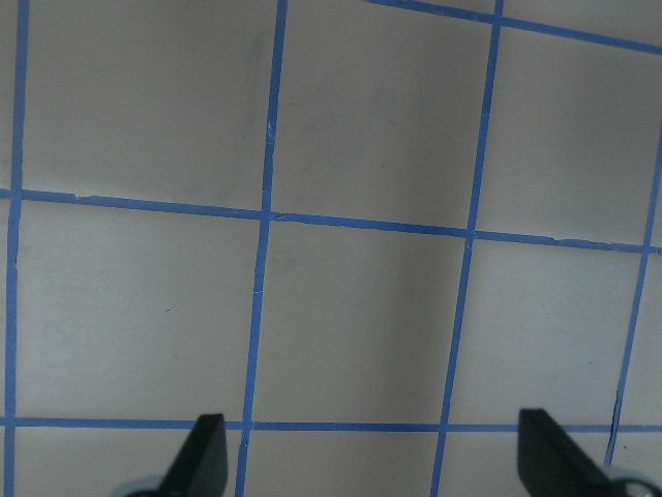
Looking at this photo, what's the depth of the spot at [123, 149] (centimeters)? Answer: Depth: 47.4 cm.
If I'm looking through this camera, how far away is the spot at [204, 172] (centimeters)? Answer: I'd say 49.0 cm.
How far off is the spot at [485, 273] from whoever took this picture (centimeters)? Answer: 55.5 cm, roughly.
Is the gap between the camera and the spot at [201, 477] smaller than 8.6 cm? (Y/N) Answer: N
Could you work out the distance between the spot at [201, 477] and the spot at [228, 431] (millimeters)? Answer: Approximately 437 mm.
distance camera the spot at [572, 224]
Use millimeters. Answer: The spot at [572, 224] sits about 566 mm away.
